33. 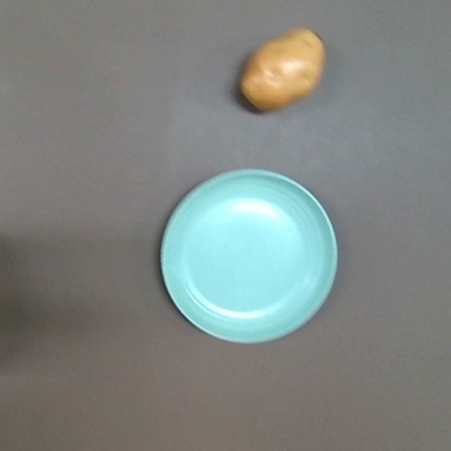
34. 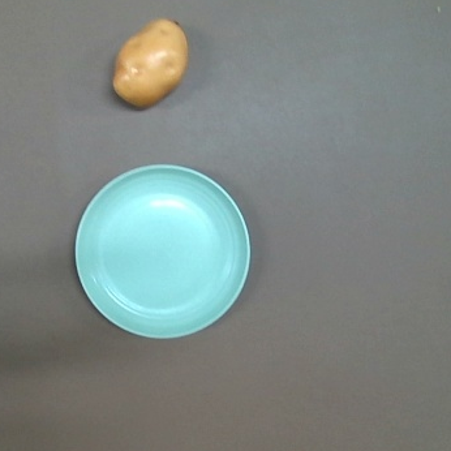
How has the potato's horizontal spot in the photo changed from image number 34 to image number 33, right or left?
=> right
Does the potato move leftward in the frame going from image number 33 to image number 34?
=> yes
